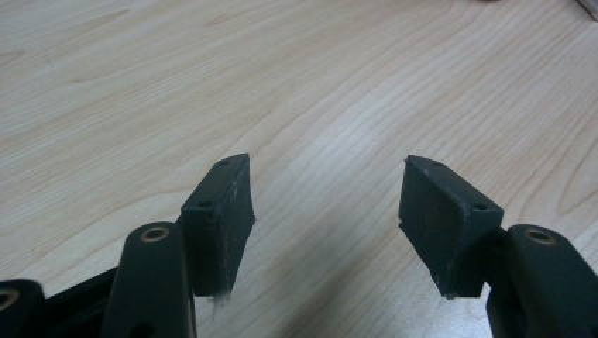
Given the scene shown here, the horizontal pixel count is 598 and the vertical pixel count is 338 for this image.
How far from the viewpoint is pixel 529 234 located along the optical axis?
6.7cm

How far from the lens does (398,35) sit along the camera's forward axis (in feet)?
0.668

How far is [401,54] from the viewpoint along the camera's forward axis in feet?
0.634

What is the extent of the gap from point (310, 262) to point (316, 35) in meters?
0.150

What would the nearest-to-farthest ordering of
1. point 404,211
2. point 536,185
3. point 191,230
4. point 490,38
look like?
point 191,230 → point 404,211 → point 536,185 → point 490,38

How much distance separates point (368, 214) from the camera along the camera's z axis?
0.448ft

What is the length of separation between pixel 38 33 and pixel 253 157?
18.9cm

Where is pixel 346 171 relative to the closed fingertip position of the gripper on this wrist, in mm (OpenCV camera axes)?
(13, -7, 35)

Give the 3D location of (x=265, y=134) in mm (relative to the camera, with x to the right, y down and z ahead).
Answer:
(-17, -18, 161)

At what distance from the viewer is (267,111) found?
0.169 metres

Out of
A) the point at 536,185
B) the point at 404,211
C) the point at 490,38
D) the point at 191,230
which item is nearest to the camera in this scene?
the point at 191,230

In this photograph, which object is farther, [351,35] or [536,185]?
[351,35]

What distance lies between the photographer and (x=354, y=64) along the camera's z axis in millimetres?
189

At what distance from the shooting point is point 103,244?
0.429ft

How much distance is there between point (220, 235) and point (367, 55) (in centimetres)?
16.1

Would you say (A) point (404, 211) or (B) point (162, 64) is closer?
(A) point (404, 211)

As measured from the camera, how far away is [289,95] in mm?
176

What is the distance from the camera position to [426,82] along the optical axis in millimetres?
180

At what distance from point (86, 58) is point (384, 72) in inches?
7.44

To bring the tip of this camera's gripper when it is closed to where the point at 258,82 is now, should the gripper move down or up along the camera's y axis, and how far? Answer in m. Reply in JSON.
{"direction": "up", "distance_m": 0.059}

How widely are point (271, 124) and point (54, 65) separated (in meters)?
0.149

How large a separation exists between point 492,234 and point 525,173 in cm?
10.0

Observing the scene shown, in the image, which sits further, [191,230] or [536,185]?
[536,185]

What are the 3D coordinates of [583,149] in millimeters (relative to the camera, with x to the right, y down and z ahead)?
(144, -10, 154)

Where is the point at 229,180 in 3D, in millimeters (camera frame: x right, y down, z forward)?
(-19, 3, 85)

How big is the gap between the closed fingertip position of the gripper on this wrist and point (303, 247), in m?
0.031

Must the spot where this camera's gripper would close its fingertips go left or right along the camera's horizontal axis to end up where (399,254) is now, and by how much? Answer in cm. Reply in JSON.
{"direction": "right", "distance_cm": 3.2}
